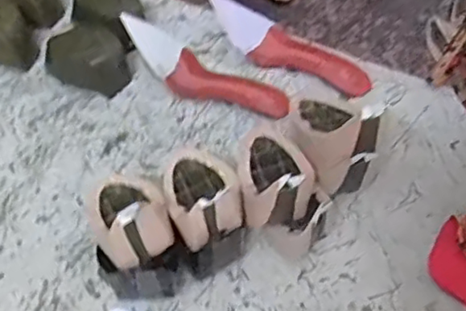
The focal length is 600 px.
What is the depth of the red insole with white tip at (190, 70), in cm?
78.6
